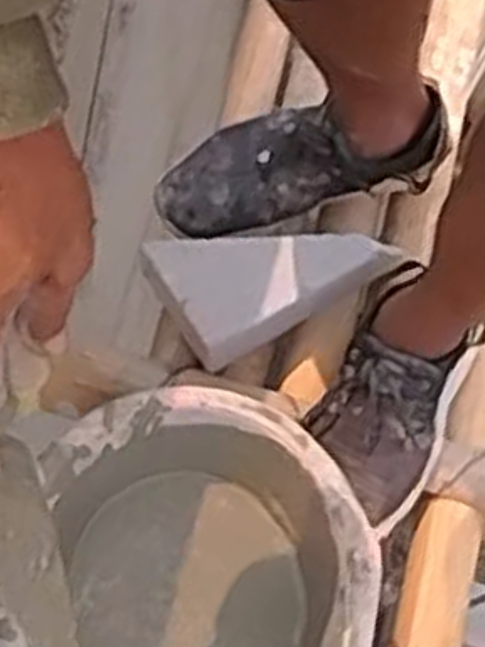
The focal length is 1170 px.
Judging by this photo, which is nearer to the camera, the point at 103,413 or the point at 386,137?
the point at 103,413

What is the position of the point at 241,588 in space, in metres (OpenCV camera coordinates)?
(-0.001, 0.215, 0.944)

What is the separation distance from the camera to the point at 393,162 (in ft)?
3.652

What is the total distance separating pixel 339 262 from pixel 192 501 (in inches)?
10.51

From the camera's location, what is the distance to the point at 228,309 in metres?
1.055

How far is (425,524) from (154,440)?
0.278 meters

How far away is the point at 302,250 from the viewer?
42.46 inches

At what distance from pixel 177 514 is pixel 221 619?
9.2 centimetres

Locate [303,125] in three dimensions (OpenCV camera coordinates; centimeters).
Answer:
(5.7, -18.8, 113.5)

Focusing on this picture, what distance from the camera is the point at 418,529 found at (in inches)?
42.51

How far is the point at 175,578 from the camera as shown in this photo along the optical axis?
961 millimetres

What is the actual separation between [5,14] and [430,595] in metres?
0.765

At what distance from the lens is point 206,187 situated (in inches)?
44.81

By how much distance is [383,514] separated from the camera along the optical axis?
1043mm

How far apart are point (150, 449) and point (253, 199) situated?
0.292m

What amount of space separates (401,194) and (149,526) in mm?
445

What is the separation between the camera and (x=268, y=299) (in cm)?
105.9

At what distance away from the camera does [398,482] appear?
1.047 metres

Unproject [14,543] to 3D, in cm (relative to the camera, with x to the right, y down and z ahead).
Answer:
(-11.9, 11.5, 60.0)

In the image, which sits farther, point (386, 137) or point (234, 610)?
point (386, 137)
